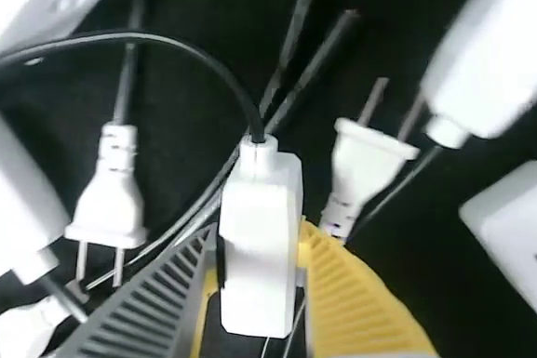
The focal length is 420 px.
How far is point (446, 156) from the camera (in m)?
0.134
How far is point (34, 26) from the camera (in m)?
0.118
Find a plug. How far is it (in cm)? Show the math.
Location: (108, 214)
Opposite edges: (82, 194), (142, 216)
Apparent span = √((142 - 82)² + (216 - 194)²) = 64 px
Physical span ≈ 2.0 cm
Depth = focal length · physical span / apparent span = 420 · 2.0 / 64 = 13.1 cm
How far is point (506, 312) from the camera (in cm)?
14.4
